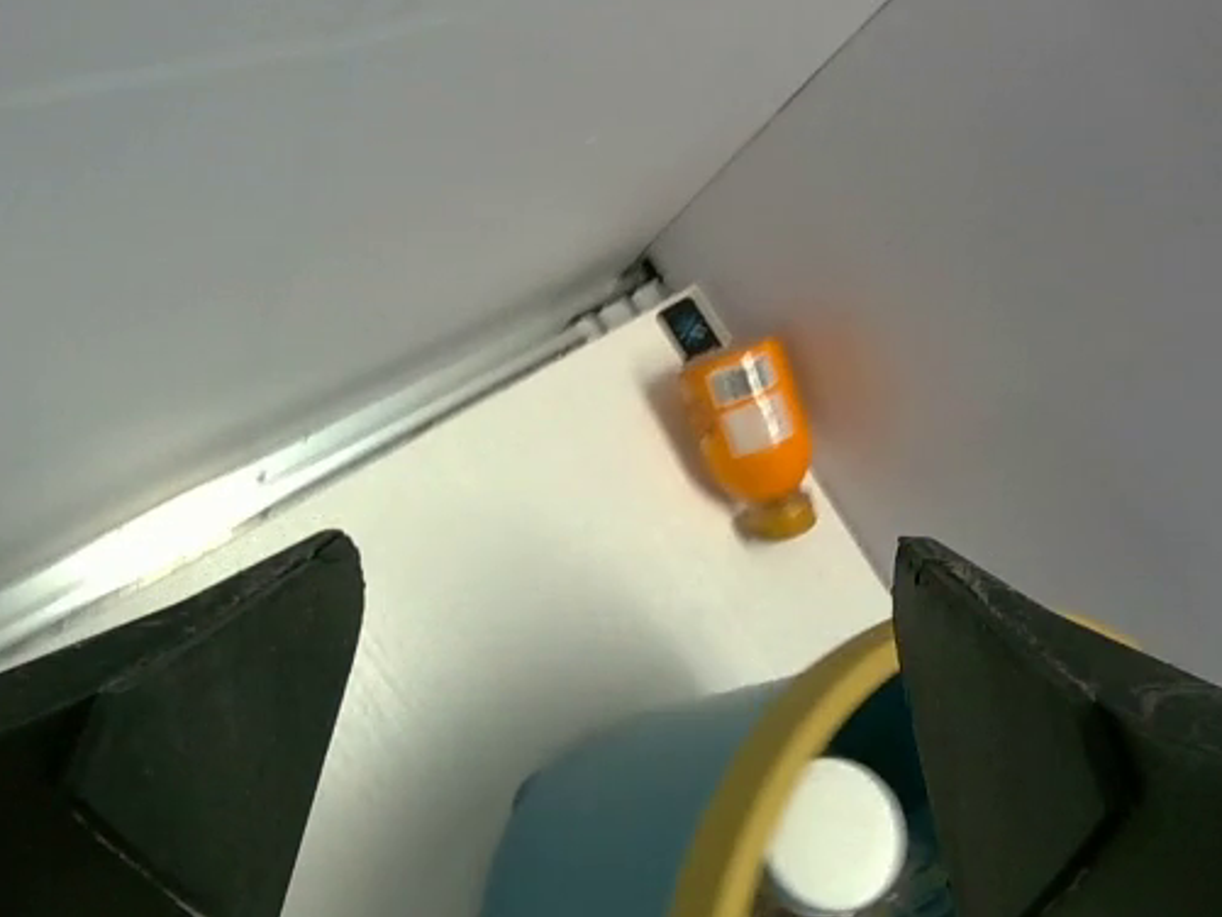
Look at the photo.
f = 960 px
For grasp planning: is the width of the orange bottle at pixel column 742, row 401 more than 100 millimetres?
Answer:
No
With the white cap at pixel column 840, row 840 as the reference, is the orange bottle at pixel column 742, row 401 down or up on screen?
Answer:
Up
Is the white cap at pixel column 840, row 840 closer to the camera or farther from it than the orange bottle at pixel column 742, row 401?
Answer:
Closer
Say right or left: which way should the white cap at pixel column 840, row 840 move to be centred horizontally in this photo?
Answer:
Left
